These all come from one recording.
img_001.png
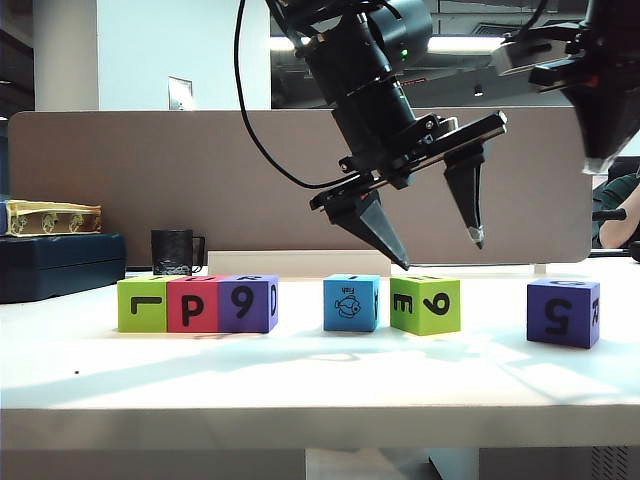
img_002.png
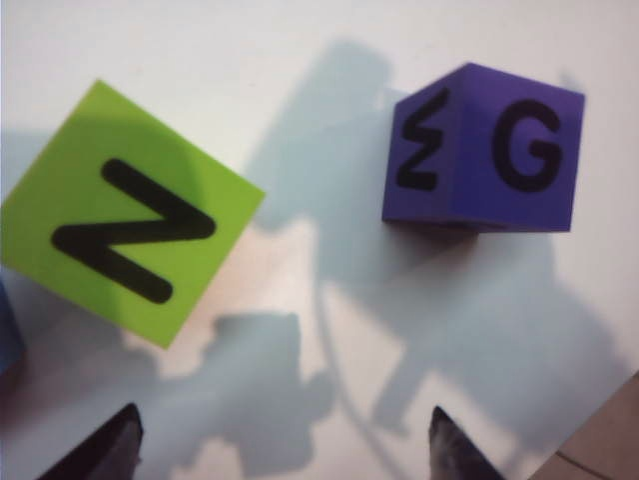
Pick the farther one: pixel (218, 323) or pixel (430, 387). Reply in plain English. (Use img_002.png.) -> Pixel (430, 387) is more distant.
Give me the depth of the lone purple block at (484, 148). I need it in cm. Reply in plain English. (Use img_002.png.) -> It's 15 centimetres away.
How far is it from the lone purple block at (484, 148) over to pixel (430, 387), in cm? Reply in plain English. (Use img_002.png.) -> Around 11 centimetres, point to point.
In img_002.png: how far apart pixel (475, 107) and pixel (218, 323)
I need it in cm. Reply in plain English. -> roughly 12 centimetres
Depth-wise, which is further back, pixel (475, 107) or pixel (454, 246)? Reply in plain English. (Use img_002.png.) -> Pixel (454, 246) is the farther one.
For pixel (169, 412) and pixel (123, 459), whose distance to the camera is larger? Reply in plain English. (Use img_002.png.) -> Looks like pixel (169, 412).
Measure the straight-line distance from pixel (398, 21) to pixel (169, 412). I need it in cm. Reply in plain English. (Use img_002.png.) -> Around 18 centimetres, point to point.
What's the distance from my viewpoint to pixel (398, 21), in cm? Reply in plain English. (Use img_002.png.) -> Maybe 19 centimetres.
